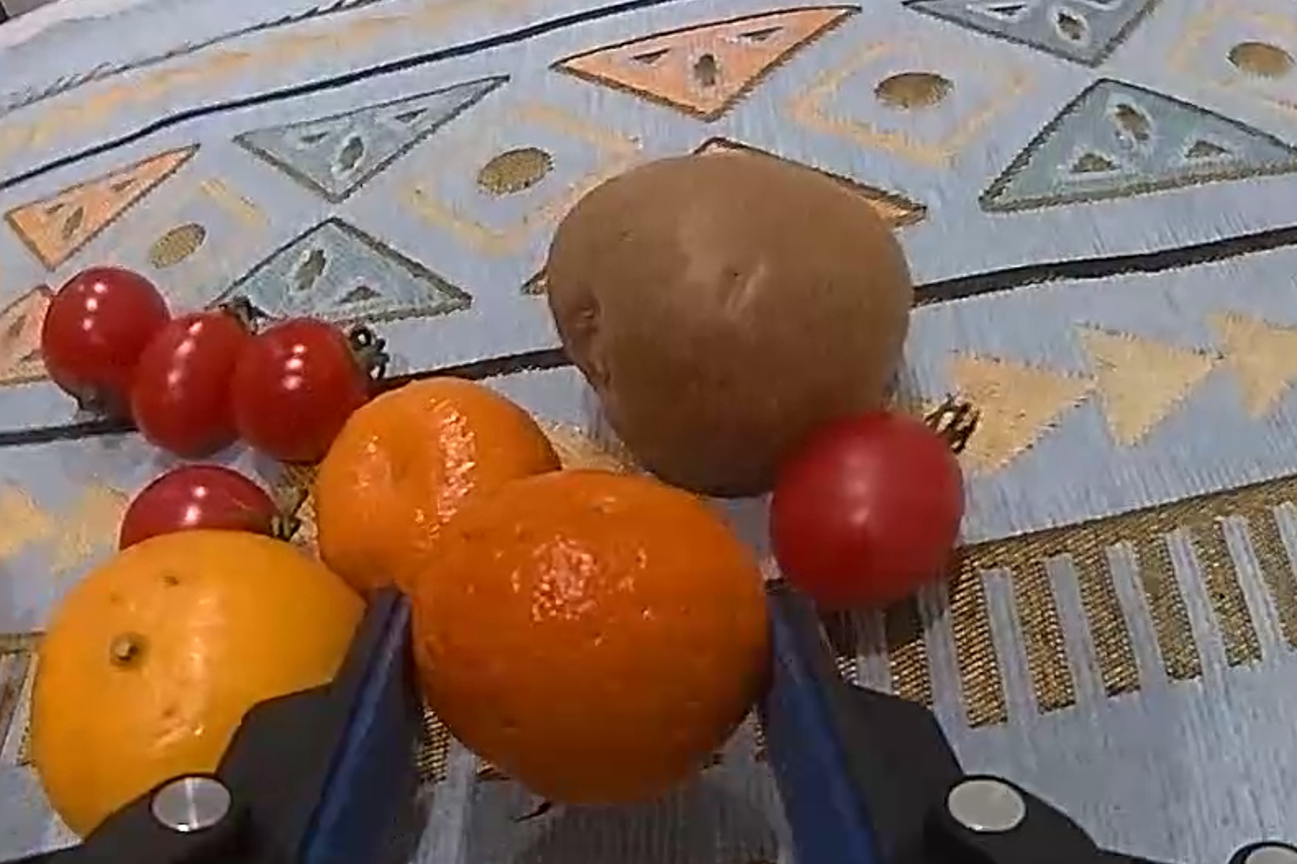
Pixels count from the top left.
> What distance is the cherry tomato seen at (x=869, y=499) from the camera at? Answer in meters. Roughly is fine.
Close to 0.14 meters.
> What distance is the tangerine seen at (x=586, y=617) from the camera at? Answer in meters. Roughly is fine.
Close to 0.11 meters.
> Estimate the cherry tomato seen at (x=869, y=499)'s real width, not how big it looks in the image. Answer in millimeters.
Best guess: 28 millimeters.
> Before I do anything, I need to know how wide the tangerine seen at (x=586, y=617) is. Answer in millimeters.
Around 40 millimeters, I'd say.
